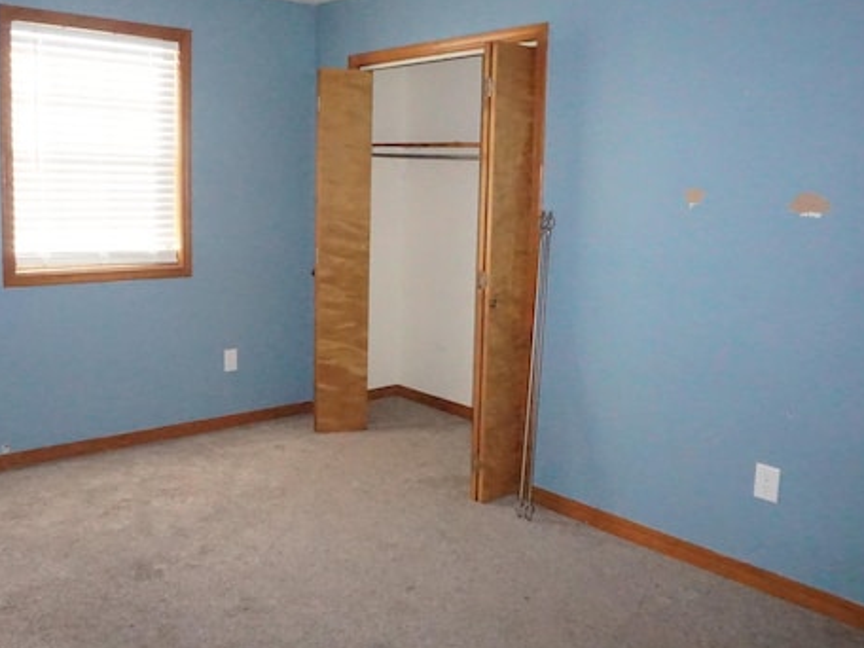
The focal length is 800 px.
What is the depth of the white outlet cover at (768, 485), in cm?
286.7
